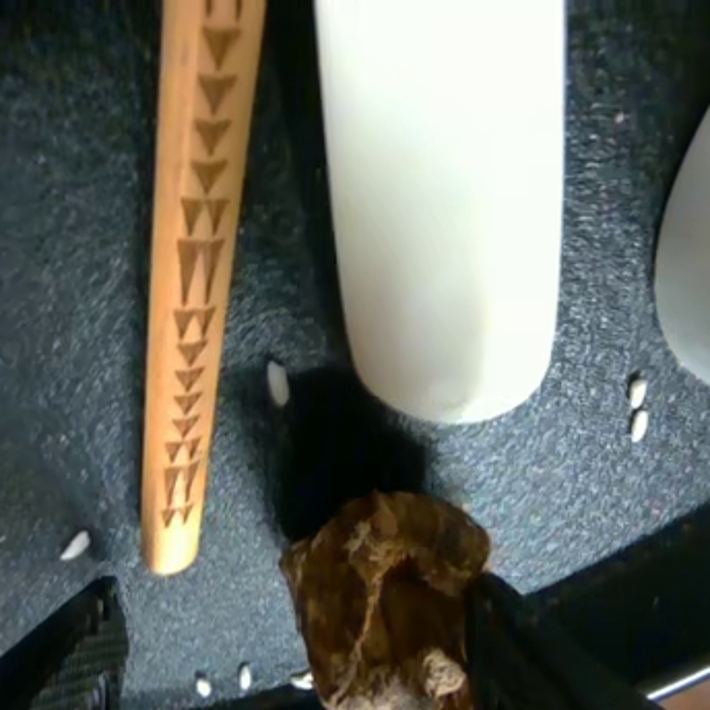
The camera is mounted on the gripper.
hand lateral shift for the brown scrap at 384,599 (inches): 0.5 to the right
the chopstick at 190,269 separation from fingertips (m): 0.054
